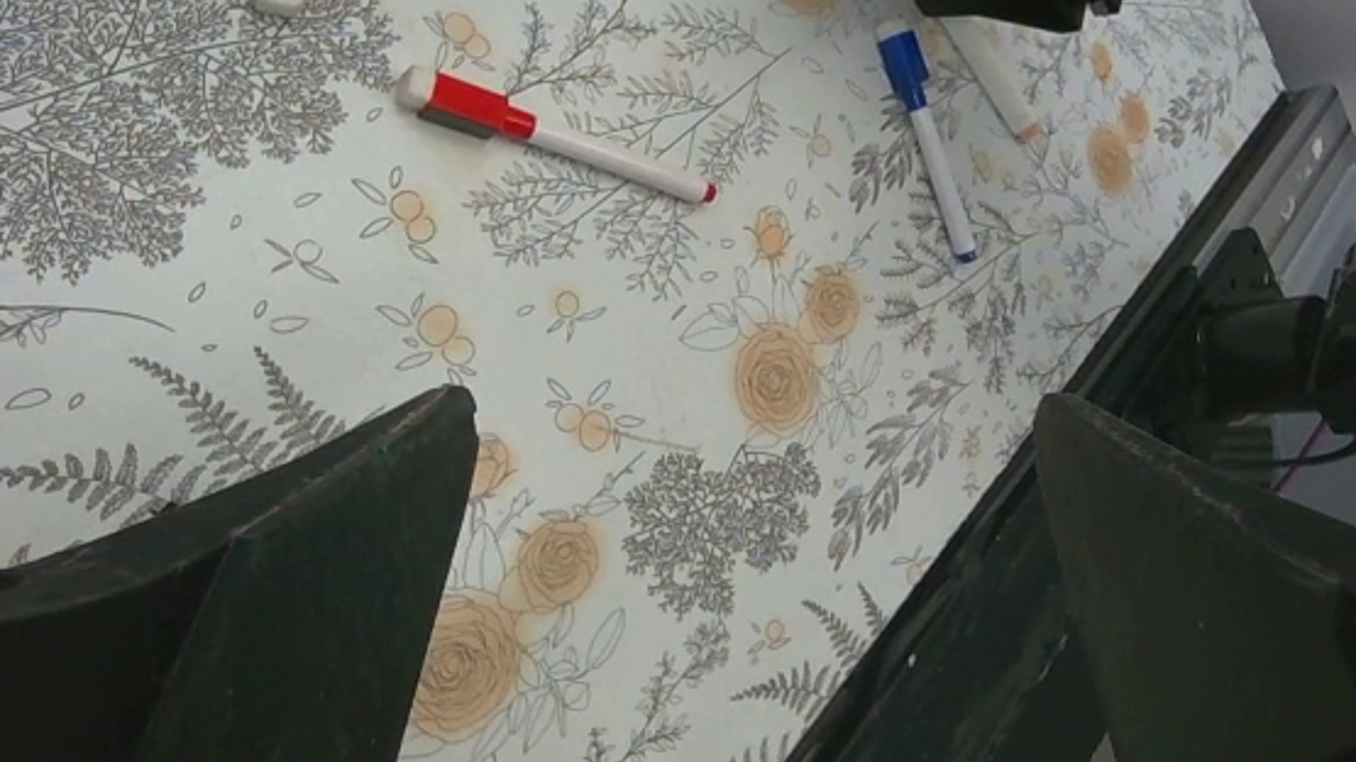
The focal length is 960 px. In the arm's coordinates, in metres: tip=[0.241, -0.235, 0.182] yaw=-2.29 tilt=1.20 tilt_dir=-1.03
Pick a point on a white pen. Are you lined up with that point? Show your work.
White pen: pixel (897, 42)
Where the gripper would land if lowered straight down: (408, 454)
Gap right in the picture: about 0.183 m
Gap up in the picture: about 0.179 m
Picture right, in the arm's axes = (cos(yaw), sin(yaw)) = (cos(-2.29), sin(-2.29)) = (-0.659, -0.752)
Picture up, in the arm's axes = (-sin(yaw), cos(yaw)) = (0.752, -0.659)
Move = gap right * picture right + gap up * picture up = 0.183 * (-0.659, -0.752) + 0.179 * (0.752, -0.659) = (0.014, -0.256) m
Target = tip + move = (0.241, -0.235) + (0.014, -0.256) = (0.255, -0.491) m
Distance to move = sqrt(0.014^2 + (-0.256)^2) = 0.256 m
Lined up (within 0.02 m)? 0.256 >= 0.02, so no
